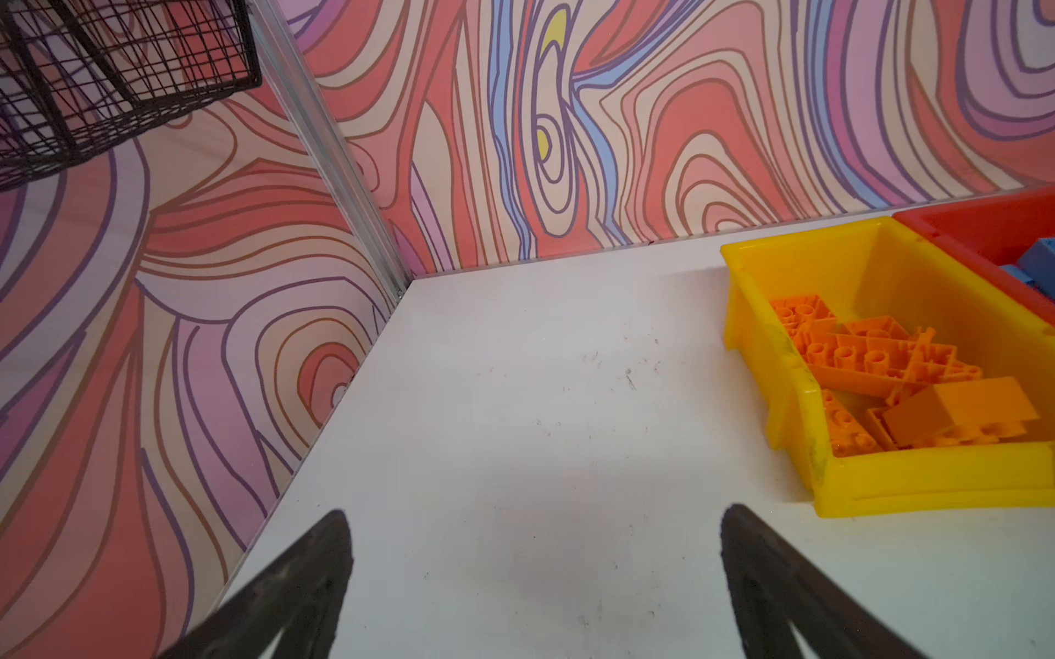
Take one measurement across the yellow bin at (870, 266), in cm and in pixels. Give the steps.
Real span ≈ 19.3 cm
Edges: (883, 218), (899, 511)
Span in the image = √((899 - 883)² + (511 - 218)²) = 293 px
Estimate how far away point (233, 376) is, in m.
0.348
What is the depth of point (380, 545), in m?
0.274
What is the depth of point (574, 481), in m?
0.272
